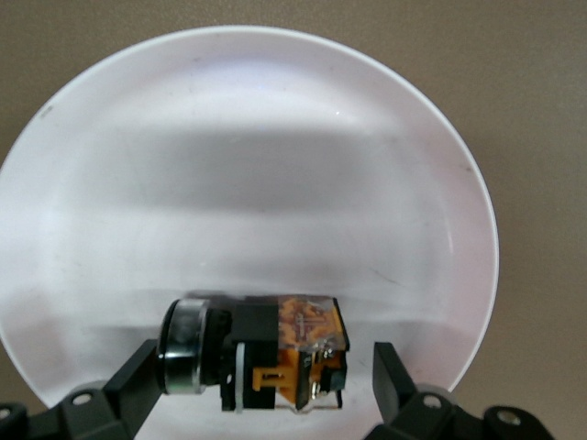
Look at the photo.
Estimate the distance from the camera to the plate at (275,137). [centimeters]
=> 12.6 centimetres
camera to point (275,212) distance pls
[centimeters]
=> 13.6 centimetres
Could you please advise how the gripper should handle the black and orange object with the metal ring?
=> Grip it gently but firmly around its solid body, avoiding pressure on the exposed metal terminals.
Along the viewing direction, how far away is the switch at (265,354), in centimeters?
=> 11.9 centimetres
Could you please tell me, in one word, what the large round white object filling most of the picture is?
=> Plate
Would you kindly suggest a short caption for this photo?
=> Gripper reaching for an electrical component
